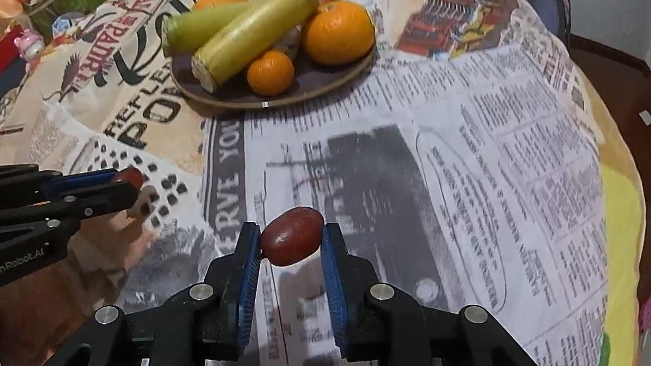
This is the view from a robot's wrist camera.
Of the newspaper-print cloth and the small orange located at [269, 75], the one nearer the lens is the newspaper-print cloth.
Side to side, the width of the small orange located at [269, 75] is about 3.7 cm.
Measured point to point, the dark round plate located at [233, 98] and the newspaper-print cloth located at [457, 166] are 17.4 cm apart.
